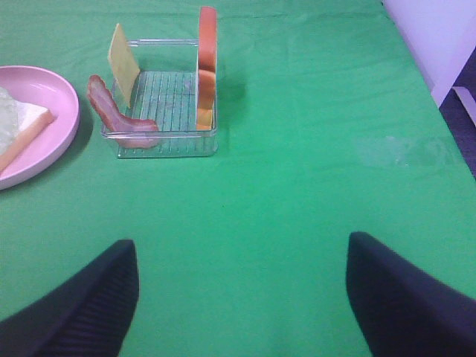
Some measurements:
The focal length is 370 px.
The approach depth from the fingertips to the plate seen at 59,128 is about thirty-six centimetres.
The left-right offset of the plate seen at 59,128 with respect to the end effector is twenty-two centimetres left.
